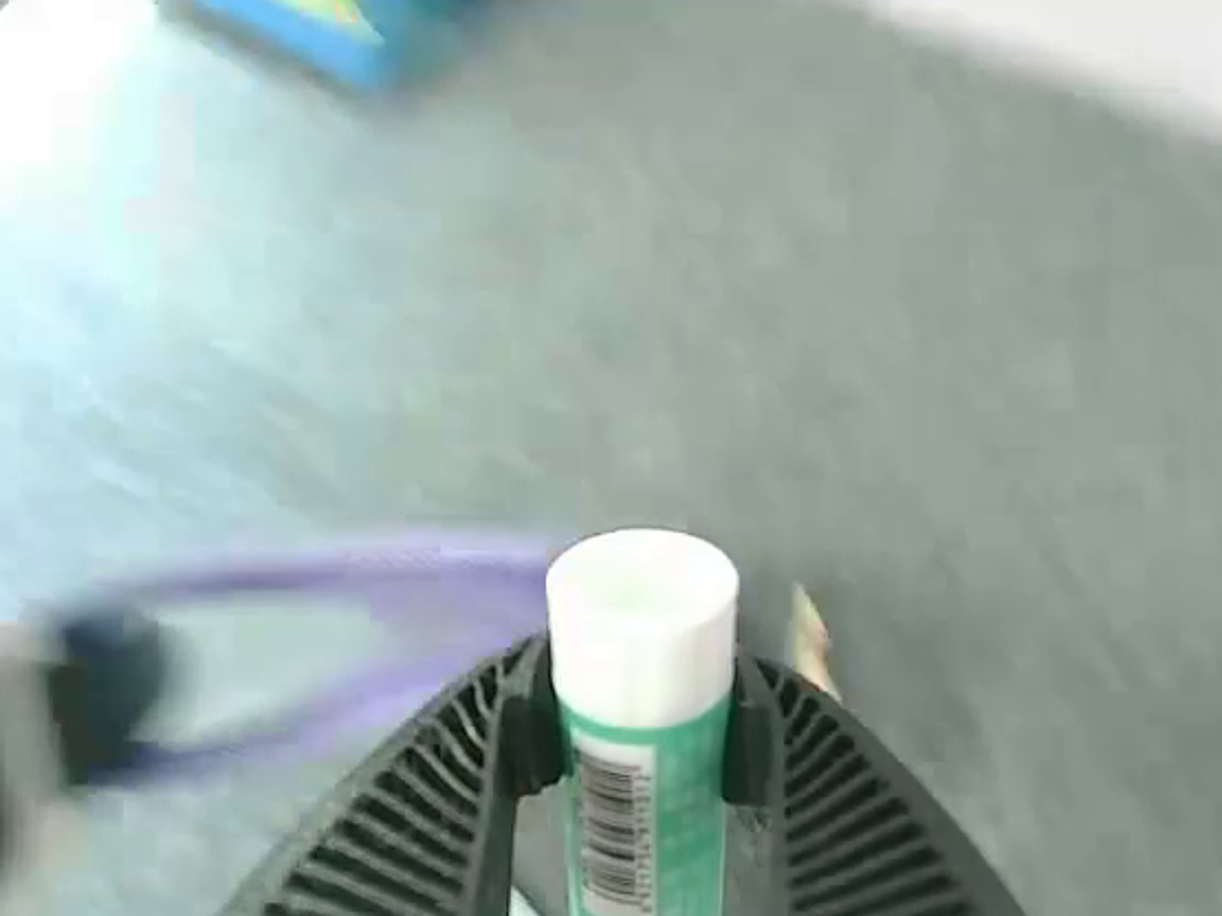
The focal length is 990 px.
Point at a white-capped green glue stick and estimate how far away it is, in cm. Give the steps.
Position in the image: (637, 747)
Edges: (566, 786), (723, 786)
Span in the image = 723 − 566 = 157 px
True span ≈ 1.9 cm
Distance from the camera = focal length × true span ÷ span in the image = 990 × 1.9 ÷ 157 = 12.0 cm
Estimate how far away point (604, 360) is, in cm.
43.4
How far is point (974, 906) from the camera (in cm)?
8.4
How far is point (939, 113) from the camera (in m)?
0.466
